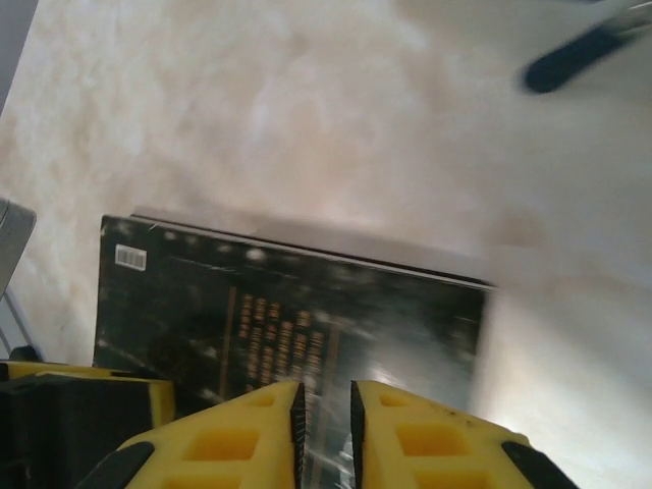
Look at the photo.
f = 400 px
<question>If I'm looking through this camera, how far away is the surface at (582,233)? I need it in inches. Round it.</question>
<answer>5</answer>
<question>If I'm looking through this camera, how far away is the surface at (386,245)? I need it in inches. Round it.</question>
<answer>6</answer>
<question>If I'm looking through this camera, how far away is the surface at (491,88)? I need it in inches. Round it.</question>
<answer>5</answer>
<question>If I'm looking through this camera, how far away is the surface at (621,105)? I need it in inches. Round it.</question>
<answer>5</answer>
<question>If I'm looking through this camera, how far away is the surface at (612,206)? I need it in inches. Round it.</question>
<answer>5</answer>
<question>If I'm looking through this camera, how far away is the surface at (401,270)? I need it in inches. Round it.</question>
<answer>6</answer>
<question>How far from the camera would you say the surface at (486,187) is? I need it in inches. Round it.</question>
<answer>5</answer>
